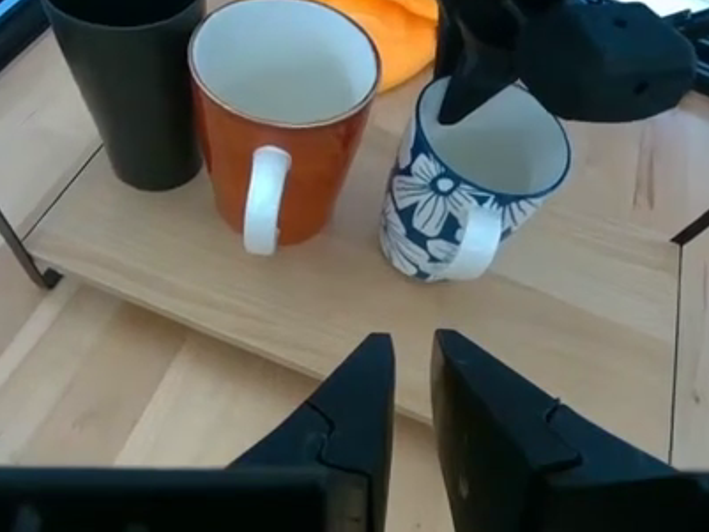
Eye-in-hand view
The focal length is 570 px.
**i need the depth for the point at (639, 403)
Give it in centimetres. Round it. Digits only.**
35

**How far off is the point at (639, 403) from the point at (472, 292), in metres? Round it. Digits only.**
0.12

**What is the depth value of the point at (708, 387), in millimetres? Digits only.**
420

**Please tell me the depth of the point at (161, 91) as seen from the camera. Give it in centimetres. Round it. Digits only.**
29

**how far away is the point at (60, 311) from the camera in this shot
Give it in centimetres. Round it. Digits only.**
36

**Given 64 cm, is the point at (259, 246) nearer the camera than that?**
Yes.

